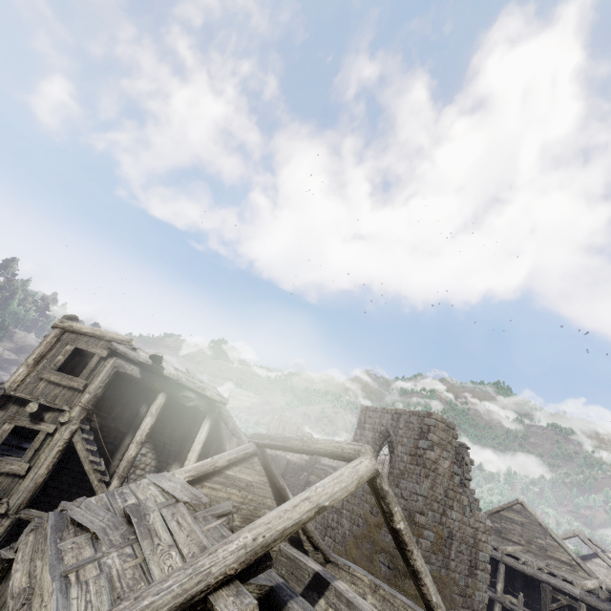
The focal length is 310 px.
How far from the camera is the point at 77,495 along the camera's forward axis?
39.0ft

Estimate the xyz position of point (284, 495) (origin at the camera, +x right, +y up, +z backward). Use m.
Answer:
(-0.68, -6.31, -10.18)

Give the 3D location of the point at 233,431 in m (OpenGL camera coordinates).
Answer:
(-3.73, -6.54, -15.79)

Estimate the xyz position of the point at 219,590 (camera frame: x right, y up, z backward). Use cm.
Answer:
(-114, -375, -402)

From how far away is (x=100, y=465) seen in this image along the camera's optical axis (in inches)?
432

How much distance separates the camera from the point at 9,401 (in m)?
9.88

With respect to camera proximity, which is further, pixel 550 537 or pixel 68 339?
pixel 550 537

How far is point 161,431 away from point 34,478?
476cm

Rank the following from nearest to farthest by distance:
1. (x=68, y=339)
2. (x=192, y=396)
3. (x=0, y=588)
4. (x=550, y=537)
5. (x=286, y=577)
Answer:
(x=0, y=588) < (x=286, y=577) < (x=68, y=339) < (x=192, y=396) < (x=550, y=537)

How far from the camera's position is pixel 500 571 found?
66.4 feet

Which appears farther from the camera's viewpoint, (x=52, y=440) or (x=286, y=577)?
(x=52, y=440)

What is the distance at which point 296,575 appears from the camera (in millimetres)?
8664

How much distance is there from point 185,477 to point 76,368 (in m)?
14.4

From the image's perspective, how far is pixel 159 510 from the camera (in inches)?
229

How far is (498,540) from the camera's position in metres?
23.0

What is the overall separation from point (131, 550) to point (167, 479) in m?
2.48

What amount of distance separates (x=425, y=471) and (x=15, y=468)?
1632cm

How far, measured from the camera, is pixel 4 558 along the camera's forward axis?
232 inches

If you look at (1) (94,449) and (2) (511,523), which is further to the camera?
(2) (511,523)

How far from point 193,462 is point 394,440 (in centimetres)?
1094

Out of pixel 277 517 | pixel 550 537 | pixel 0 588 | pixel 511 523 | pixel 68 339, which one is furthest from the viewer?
pixel 511 523

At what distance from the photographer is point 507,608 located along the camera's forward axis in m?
20.6

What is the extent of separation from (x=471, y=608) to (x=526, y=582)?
10404 mm
